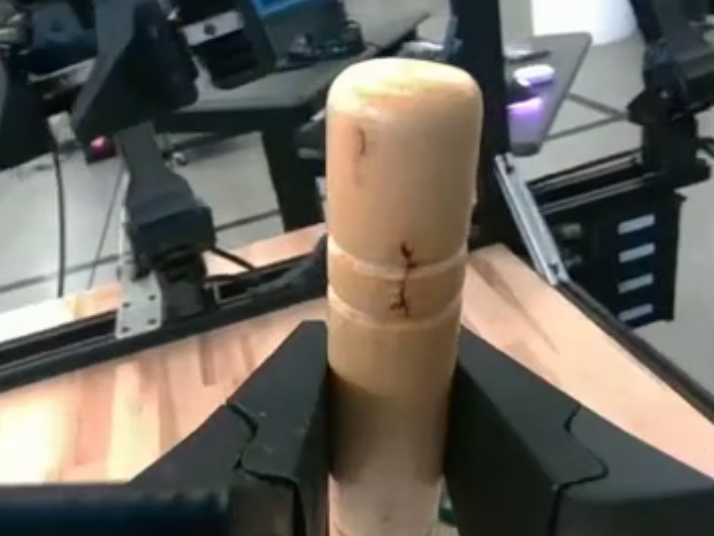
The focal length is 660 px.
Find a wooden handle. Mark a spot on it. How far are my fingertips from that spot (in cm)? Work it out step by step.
Where the fingertips would meet: pixel (384, 350), depth ≈ 11.0 cm
Wooden handle: pixel (405, 108), depth ≈ 7.0 cm
Forward = object depth - fingertip depth = 7.0 - 11.0 = -4.0 cm
Right of the fingertips ≈ -0.1 cm
Down from the fingertips ≈ -3.3 cm
Straight-line distance = √(forward² + right² + down²) = √((-4.0)² + (-0.1)² + (-3.3)²) = 5.2 cm
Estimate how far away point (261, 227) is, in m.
2.78
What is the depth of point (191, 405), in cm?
61.0
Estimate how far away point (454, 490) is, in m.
0.09
